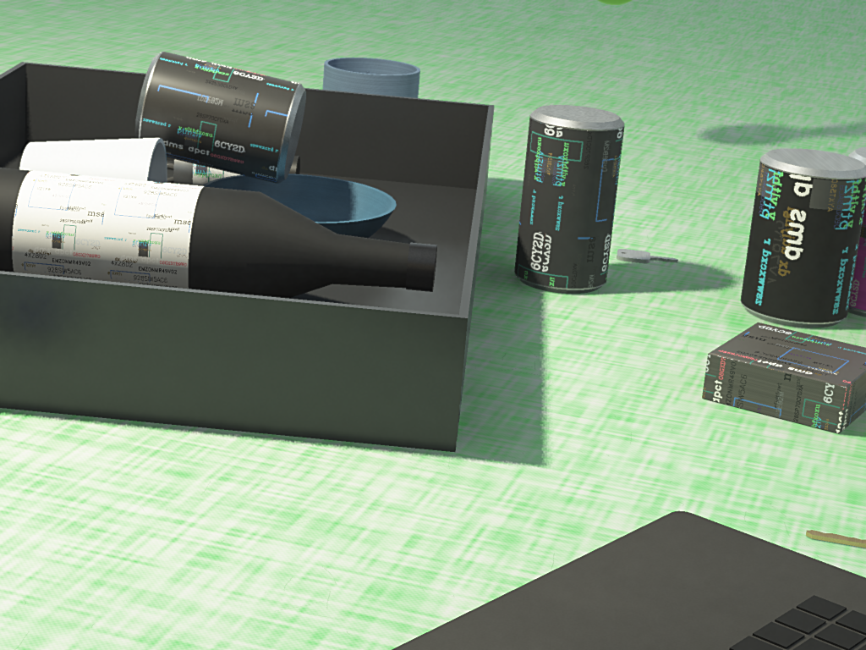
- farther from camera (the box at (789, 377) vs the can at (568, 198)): The can.
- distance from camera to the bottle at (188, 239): 111.1 cm.
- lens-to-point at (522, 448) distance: 97.3 cm.
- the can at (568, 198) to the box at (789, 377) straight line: 25.4 cm.
